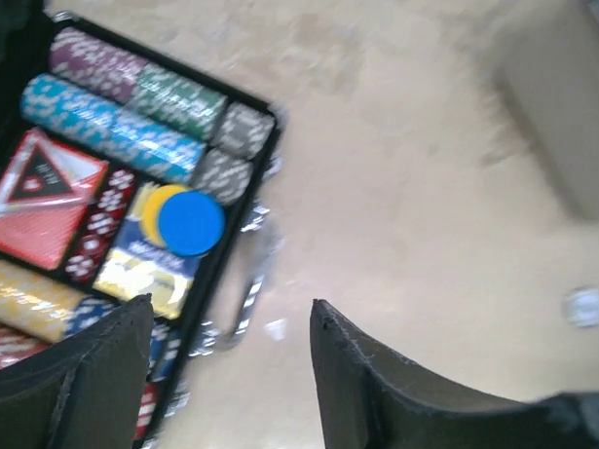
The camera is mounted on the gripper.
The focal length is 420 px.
Can you estimate how wide the blue disc at (191, 214) actually is?
Answer: The blue disc at (191, 214): about 4.9 cm.
Distance of the yellow disc at (168, 190) relative to the blue disc at (191, 214)?
Answer: Roughly 2.7 cm.
